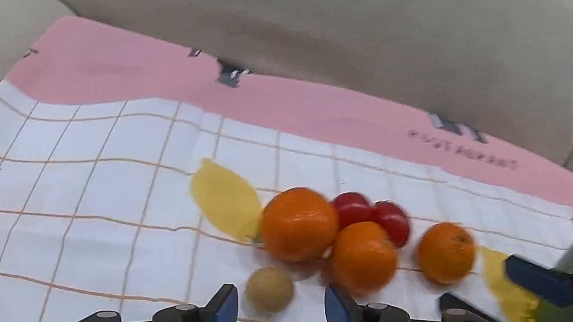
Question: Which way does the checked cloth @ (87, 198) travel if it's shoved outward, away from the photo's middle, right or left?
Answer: left

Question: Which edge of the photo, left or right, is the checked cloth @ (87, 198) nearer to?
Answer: left

